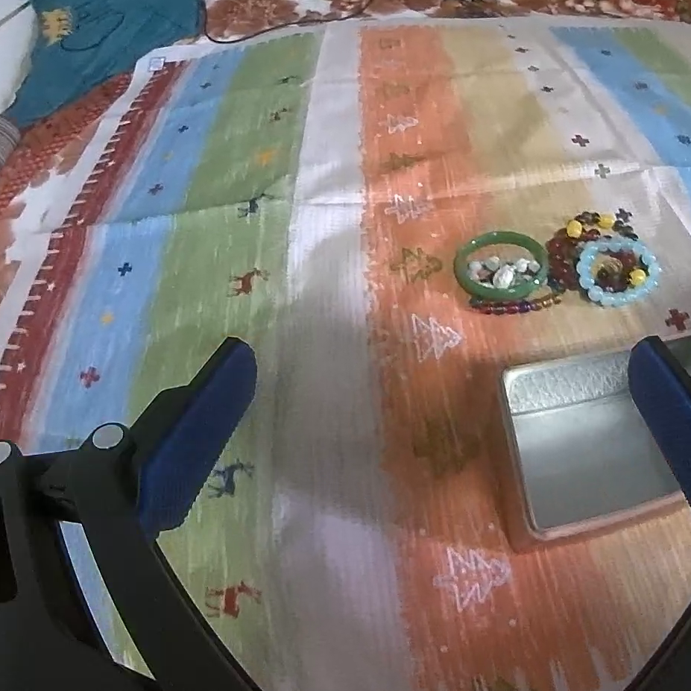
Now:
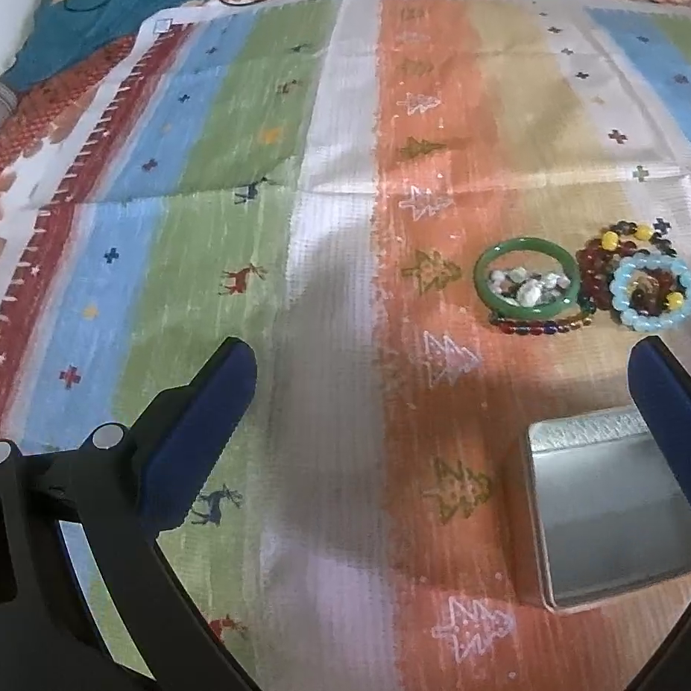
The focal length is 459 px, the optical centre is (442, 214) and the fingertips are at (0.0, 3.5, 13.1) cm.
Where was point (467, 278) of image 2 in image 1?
[447, 269]
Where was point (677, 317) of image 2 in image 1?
[640, 292]
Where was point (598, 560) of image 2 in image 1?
[580, 502]
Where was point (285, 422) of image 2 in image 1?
[291, 399]
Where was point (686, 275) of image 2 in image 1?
[647, 254]
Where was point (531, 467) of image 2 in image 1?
[512, 423]
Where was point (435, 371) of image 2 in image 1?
[423, 348]
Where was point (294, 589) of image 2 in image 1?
[303, 549]
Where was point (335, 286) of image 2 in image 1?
[331, 282]
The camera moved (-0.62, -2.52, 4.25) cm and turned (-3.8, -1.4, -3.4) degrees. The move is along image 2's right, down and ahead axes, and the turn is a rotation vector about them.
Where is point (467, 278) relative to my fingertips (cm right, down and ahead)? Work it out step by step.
Same point in image 1: (447, 269)
Lens distortion: small
Without the rotation = (447, 269) rotated by (3.8, 1.4, 3.4) degrees = (456, 239)
Disparity in y = 239 - 278 = -39 px
Pixels from centre = 239 - 214 = 25 px
Depth = (focal length · move down - pixels from centre · move ahead) / disparity = (459 · (-2.52) - 25 · 4.25) / (-39) = (-1156.68 - 106.25) / (-39) = -1262.93 / (-39) = 32.4 cm
Right of the camera = (x - centre x) · depth / focal length = (467 - 442) · 32.4 / 459 = 1.8 cm
Down from the camera = (y - centre y) · depth / focal length = (278 - 214) · 32.4 / 459 = 4.5 cm
Offset = (right, down, depth) - fingertips = (1.8, 4.5, 32.4) - (0.0, 3.5, 13.1) = (1.8, 1.0, 19.3) cm
Between the fingers? no
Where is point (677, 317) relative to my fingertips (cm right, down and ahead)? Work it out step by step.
Same point in image 1: (640, 292)
Lens distortion: too large to triangulate
Depth ≈ 29.2 cm
Right of the camera ≈ 16.8 cm
Down from the camera ≈ 7.4 cm
Offset = (right, down, depth) - fingertips = (16.8, 7.4, 29.2) - (0.0, 3.5, 13.1) = (16.8, 3.9, 16.1) cm
Between the fingers? no
